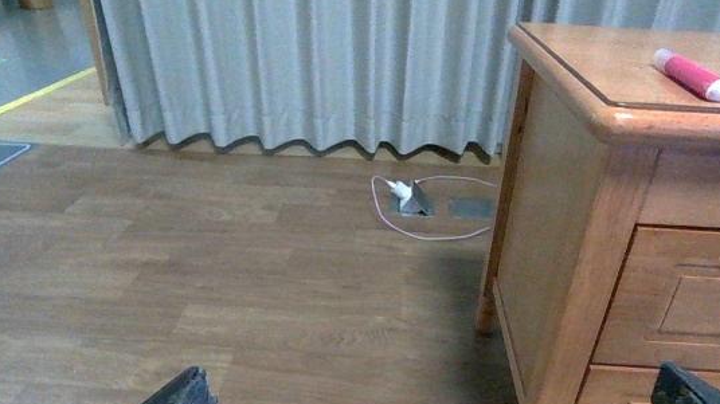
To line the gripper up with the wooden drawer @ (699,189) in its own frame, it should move 0.243 m right and 0.078 m down.
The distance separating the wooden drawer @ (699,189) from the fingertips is 0.404 m.
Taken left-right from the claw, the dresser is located 0.215 m right.
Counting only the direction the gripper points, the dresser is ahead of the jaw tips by 0.318 m.
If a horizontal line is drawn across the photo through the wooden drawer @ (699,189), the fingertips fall below it.
